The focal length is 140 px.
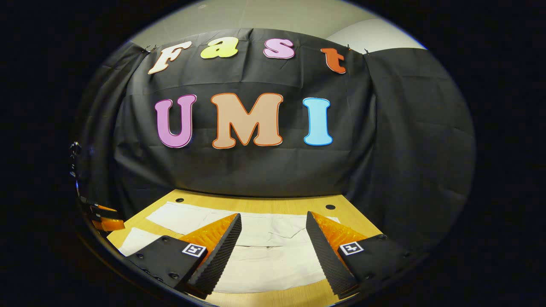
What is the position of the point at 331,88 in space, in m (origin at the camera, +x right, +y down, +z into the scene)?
(0.346, -0.466, 0.662)

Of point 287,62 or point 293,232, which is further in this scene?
point 287,62

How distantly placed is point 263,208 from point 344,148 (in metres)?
0.596

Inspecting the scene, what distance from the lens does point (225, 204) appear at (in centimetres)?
62.6

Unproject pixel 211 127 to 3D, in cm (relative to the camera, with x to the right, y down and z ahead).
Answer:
(-30.0, -16.3, 59.5)

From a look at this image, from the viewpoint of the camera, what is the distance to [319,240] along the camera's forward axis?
3.81 inches

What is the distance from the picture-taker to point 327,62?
624 millimetres

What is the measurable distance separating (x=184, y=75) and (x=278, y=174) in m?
0.824

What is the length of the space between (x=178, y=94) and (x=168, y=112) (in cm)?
12.0

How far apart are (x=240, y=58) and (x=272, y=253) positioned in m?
0.992

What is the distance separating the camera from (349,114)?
0.710 meters

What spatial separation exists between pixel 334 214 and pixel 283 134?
52.7 centimetres

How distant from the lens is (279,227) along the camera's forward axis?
48.9 cm

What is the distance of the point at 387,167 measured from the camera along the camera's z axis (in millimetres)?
661

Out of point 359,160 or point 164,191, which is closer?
point 164,191

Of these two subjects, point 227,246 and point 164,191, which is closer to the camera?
point 227,246

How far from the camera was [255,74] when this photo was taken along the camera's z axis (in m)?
0.575

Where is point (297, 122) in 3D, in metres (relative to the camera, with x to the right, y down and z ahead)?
(0.120, -0.202, 0.670)

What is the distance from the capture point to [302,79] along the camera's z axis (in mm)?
624

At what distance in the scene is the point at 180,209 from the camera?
1.599 feet

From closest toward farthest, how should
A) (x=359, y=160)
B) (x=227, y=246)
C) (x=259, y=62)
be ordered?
1. (x=227, y=246)
2. (x=259, y=62)
3. (x=359, y=160)

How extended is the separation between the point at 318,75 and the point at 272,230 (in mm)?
919

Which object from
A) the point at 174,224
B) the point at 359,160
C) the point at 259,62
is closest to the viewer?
the point at 174,224
